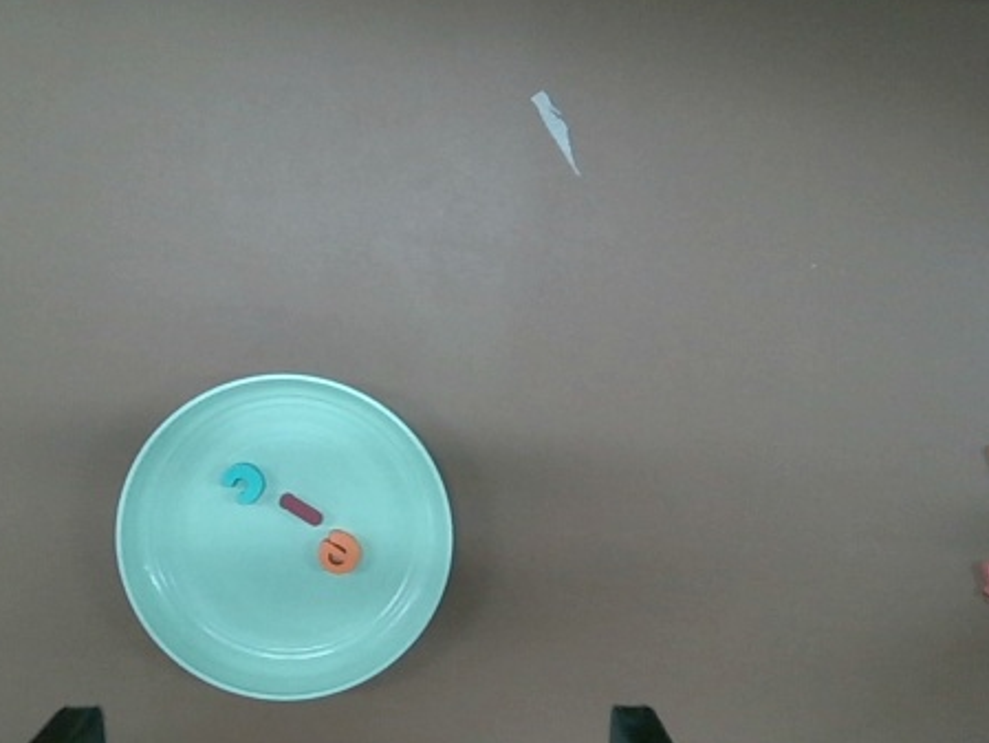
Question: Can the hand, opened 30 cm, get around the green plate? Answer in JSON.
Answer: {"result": true}

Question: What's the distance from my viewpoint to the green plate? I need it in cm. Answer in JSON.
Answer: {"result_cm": 52.6}

